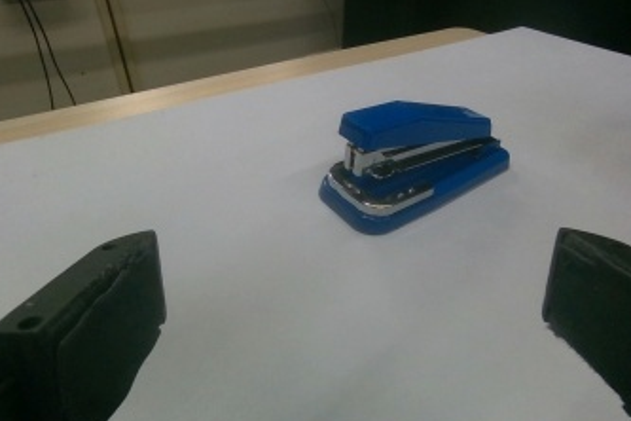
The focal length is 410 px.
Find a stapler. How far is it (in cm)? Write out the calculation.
Position in the image: (423, 152)
Edges: (320, 196), (481, 115)
Apparent size = √((481 − 320)² + (196 − 115)²) = 180 px
Actual size ≈ 11.4 cm
Depth = focal length × actual size / apparent size = 410 × 11.4 / 180 = 26.0 cm
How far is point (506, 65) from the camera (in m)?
0.446
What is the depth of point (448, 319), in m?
0.190
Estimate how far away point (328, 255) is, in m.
0.221
